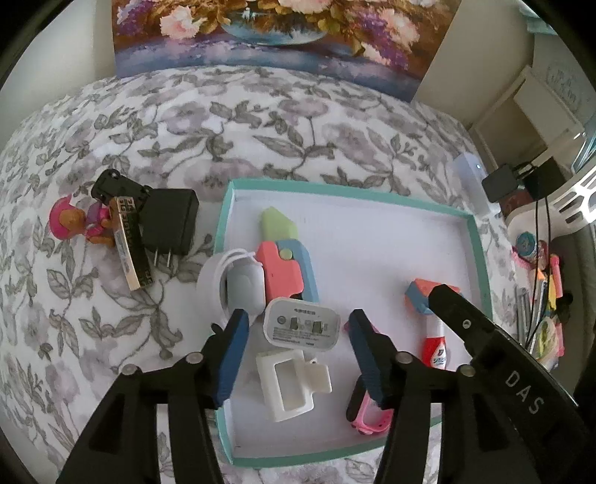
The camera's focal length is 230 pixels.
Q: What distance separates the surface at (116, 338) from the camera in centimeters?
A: 14.4
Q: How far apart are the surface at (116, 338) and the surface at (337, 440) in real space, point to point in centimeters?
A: 21.5
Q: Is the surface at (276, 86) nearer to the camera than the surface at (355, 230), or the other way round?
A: surface at (355, 230)
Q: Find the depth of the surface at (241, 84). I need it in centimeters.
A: 25.9
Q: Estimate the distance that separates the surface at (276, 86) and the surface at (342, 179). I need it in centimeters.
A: 18.8
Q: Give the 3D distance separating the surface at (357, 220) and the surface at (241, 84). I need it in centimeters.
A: 26.1
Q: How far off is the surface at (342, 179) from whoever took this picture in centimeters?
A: 23.3
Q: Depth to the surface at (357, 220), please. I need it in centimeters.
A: 21.6
